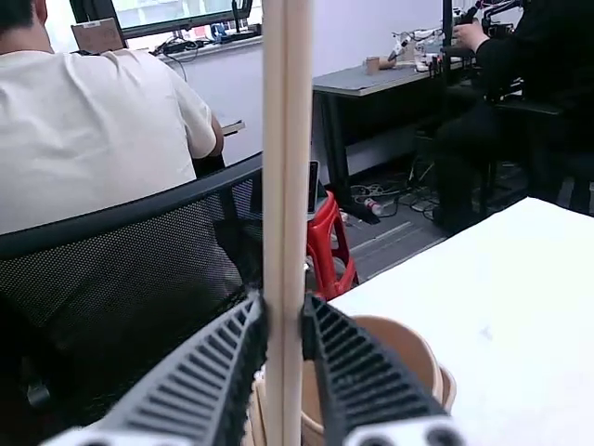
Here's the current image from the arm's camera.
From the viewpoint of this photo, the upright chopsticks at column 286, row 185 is 0.113 metres away.
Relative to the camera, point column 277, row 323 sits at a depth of 0.128 metres.
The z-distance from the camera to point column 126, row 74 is 0.638 metres.
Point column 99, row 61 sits 0.632 metres from the camera.
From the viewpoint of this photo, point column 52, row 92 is 0.587 metres away.
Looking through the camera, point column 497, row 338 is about 0.419 metres away.
